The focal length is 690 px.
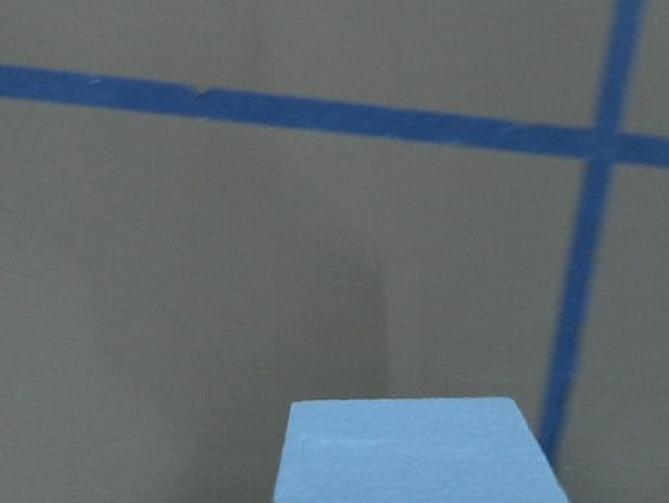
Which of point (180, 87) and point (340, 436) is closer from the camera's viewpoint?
point (340, 436)

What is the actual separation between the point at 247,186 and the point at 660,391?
0.16m

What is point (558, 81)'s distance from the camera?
0.22 meters

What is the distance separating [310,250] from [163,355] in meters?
0.06

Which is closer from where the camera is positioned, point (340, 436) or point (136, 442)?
point (340, 436)

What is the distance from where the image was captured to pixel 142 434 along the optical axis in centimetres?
23.5

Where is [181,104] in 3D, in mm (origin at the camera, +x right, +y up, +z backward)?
(-48, 46, -217)

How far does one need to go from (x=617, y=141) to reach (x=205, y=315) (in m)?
0.15

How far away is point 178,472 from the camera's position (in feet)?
0.78

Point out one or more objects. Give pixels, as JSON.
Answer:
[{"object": "block", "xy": [421, 488]}]

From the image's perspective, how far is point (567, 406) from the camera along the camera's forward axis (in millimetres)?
239

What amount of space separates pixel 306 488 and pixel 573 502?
14.1 centimetres

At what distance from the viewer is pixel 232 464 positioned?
0.24m

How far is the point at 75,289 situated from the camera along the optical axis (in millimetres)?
226

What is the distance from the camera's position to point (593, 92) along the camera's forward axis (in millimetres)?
221

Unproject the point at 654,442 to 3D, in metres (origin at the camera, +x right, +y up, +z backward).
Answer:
(0.113, -0.067, -0.243)

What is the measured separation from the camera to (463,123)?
0.22m
